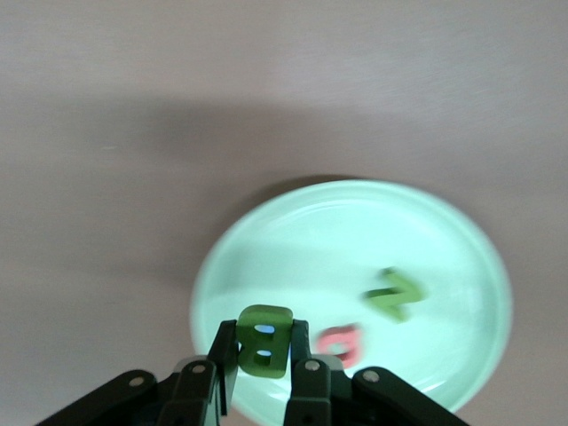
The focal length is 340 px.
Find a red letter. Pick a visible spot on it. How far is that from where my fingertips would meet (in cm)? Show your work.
Where the fingertips would meet: at (263, 339), depth: about 16.4 cm
Red letter: at (341, 343), depth: about 24.4 cm
Ahead = object depth - fingertip depth = 24.4 - 16.4 = 8.0 cm
Right of the fingertips: about 5.0 cm
Down from the fingertips: about 3.3 cm
Straight-line distance = sqrt(ahead^2 + right^2 + down^2) = sqrt(8.0^2 + 5.0^2 + 3.3^2) = 10.0 cm
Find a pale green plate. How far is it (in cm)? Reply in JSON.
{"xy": [462, 256], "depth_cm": 21.6}
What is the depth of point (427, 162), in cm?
21.1
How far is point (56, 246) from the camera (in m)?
0.243
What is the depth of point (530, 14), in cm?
18.5
